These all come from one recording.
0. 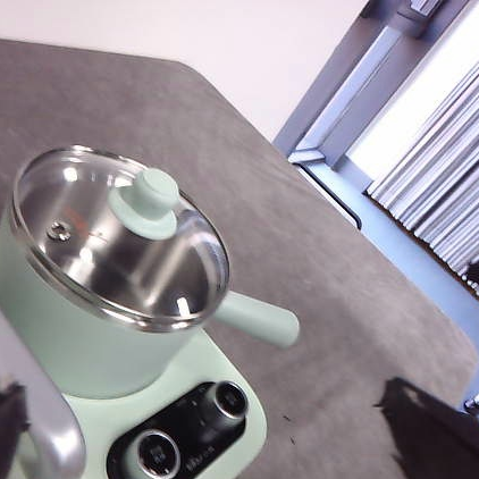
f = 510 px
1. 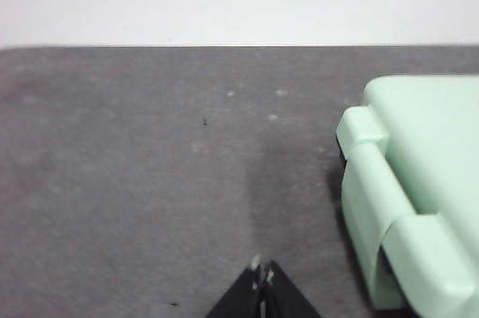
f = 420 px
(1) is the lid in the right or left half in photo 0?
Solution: left
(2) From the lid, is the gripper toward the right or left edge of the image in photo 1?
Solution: left
